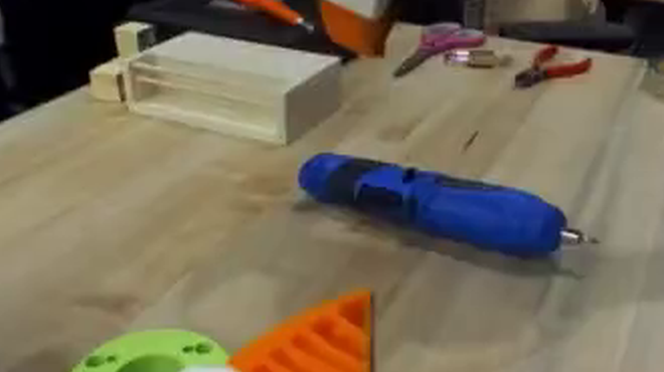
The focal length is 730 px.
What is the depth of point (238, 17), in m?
0.81
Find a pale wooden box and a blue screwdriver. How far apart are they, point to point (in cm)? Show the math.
Pale wooden box: at (246, 89), depth ≈ 68.6 cm
Blue screwdriver: at (483, 216), depth ≈ 50.9 cm
Offset across the image ≈ 23.4 cm
Depth offset = 68.6 - 50.9 = 17.7 cm
Straight-line distance = sqrt(offset across the image^2 + depth offset^2) = sqrt(23.4^2 + 17.7^2) = 29.3 cm
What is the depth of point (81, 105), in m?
0.75
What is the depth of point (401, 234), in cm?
55.1
